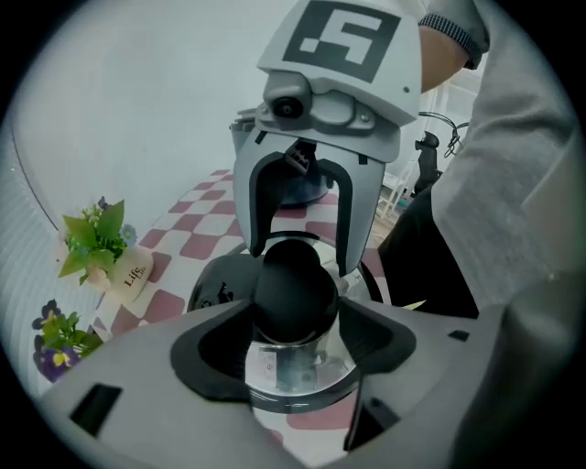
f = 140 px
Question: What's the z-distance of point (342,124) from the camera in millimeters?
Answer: 67 mm.

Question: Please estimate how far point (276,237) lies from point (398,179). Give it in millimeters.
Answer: 1783 mm.

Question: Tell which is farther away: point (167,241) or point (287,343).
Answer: Point (167,241).

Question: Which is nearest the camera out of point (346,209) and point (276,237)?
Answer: Point (346,209).

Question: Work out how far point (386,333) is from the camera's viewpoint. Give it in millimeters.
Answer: 53 mm.

